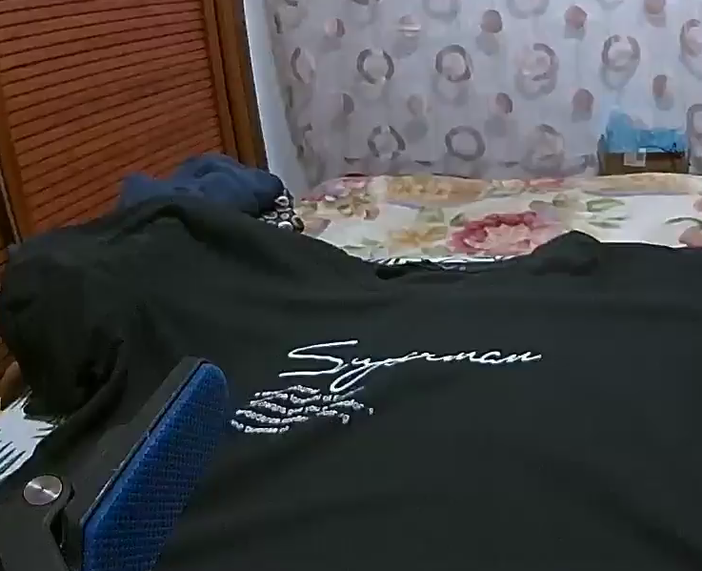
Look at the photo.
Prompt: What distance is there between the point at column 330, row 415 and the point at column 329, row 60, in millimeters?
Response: 2183 mm or so.

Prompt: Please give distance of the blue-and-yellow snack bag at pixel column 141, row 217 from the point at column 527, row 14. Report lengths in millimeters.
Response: I can't answer that: there isn't a blue-and-yellow snack bag in the photo.

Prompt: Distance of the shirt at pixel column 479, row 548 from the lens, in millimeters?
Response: Roughly 280 mm from the viewpoint.

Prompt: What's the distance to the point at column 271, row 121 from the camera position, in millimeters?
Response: The depth is 2553 mm.

